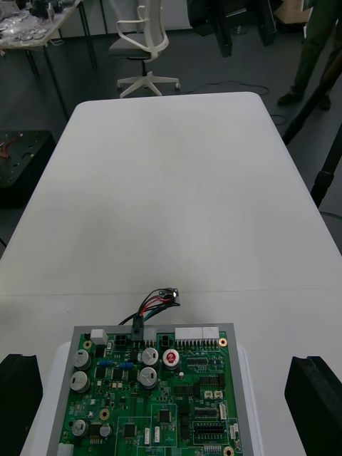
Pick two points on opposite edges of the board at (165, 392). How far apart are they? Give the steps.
Actual span ≈ 17.1 cm
Opposite edges: (69, 392), (234, 392)
Span in pixels = 234 - 69 = 165 px
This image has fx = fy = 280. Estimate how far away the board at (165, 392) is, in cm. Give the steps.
Depth = focal length * actual span / span in pixels = 280 * 17.1 / 165 = 29.0 cm
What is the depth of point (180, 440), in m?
0.261
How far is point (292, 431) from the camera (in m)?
0.372
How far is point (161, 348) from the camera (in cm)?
30.9
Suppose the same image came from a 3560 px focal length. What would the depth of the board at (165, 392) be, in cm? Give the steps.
Depth = focal length * actual span / span in pixels = 3560 * 17.1 / 165 = 368.9 cm
